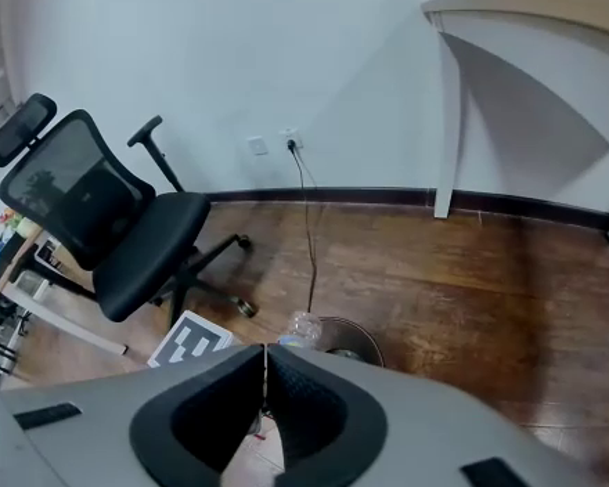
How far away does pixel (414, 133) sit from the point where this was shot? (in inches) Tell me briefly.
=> The distance from the camera to pixel (414, 133) is 26.4 inches.
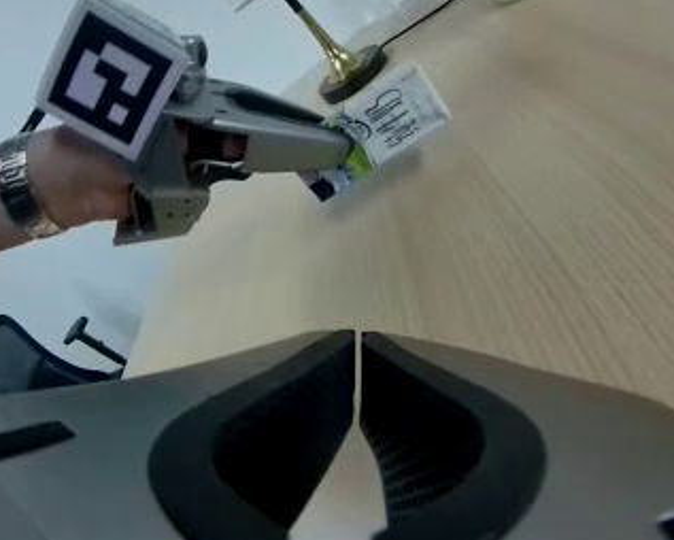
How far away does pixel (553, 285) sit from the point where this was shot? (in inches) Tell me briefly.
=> The distance from the camera to pixel (553, 285) is 5.4 inches.
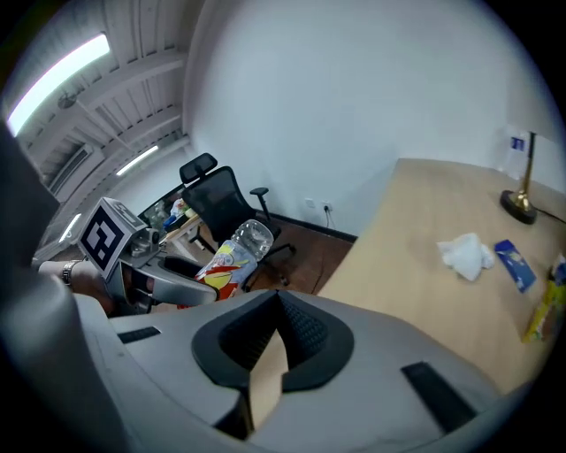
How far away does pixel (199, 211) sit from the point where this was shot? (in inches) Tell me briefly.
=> The distance from the camera to pixel (199, 211) is 39.8 inches.
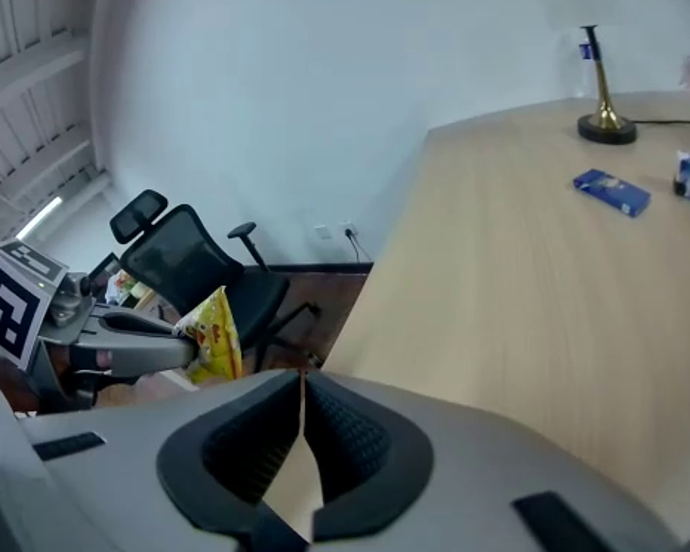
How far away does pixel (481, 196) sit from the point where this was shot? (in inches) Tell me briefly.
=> The distance from the camera to pixel (481, 196) is 12.8 inches.
